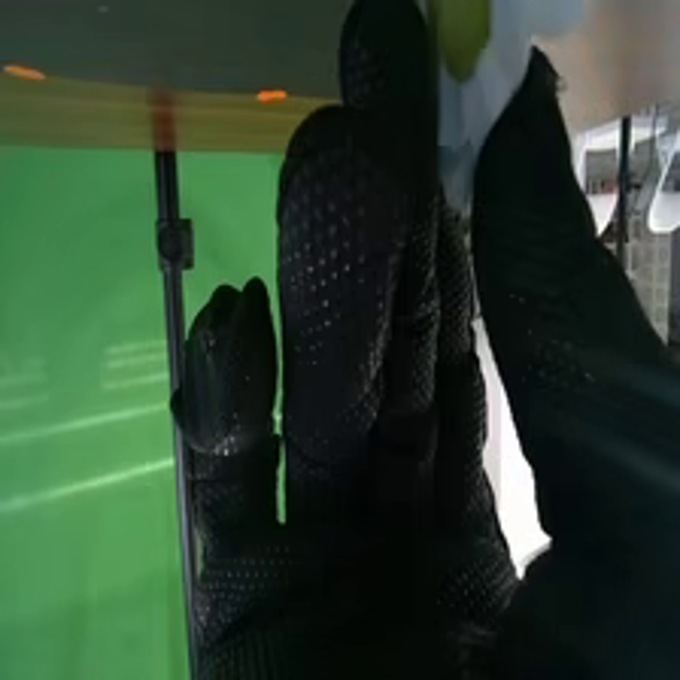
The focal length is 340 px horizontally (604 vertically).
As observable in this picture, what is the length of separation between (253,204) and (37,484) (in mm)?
798

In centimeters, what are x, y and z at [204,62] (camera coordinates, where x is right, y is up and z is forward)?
(-8.9, 9.9, 21.8)

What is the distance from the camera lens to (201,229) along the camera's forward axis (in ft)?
3.685

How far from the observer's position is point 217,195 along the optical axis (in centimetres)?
113.3

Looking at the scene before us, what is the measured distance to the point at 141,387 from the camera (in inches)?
43.10

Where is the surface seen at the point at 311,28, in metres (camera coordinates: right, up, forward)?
(-0.019, 0.102, 0.200)

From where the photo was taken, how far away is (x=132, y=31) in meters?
0.189

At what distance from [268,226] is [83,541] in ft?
2.666

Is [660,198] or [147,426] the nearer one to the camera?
[147,426]

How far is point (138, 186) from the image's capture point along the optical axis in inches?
41.57

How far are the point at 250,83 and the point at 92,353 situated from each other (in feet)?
3.488

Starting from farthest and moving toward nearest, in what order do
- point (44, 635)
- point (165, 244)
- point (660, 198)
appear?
point (660, 198) → point (44, 635) → point (165, 244)

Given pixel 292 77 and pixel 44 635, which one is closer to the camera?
pixel 292 77

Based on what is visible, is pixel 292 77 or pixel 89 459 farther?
pixel 89 459

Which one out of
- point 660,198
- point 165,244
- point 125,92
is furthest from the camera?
point 660,198

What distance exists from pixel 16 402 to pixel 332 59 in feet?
3.954

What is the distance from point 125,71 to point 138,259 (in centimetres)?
98.8

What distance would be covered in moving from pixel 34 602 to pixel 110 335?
0.497 meters

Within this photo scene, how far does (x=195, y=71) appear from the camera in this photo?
228mm

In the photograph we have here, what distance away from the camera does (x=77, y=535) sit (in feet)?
3.458

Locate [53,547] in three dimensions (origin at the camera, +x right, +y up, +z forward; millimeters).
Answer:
(-881, -359, 1032)

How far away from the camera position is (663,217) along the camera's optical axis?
2.539m

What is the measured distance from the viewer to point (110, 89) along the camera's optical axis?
0.777ft
